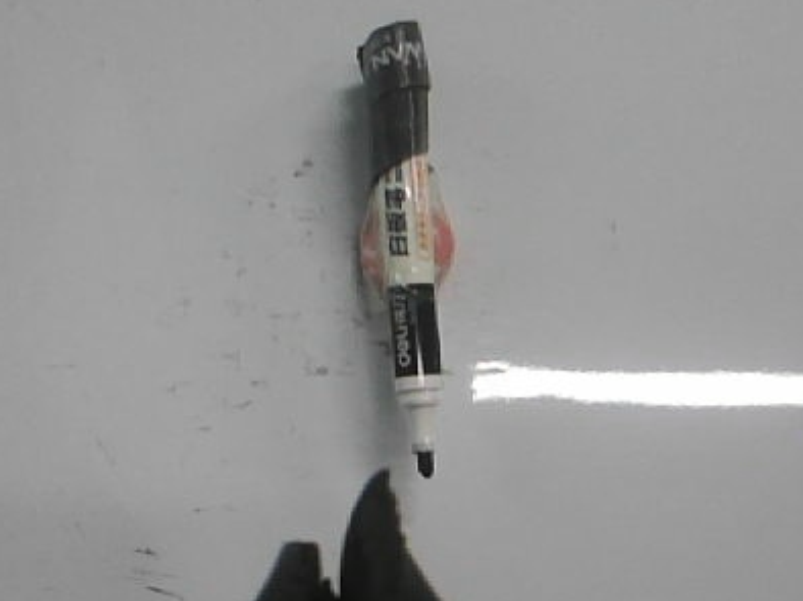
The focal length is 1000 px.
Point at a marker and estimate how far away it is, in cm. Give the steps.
Pixel: (406, 269)
Opposite edges: (405, 21), (405, 408)
Apparent size = 408 - 21 = 387 px
True size ≈ 11.6 cm
Depth = focal length × true size / apparent size = 1000 × 11.6 / 387 = 30.0 cm
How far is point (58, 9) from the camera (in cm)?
33.6
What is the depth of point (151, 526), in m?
0.324
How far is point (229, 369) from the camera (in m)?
0.326
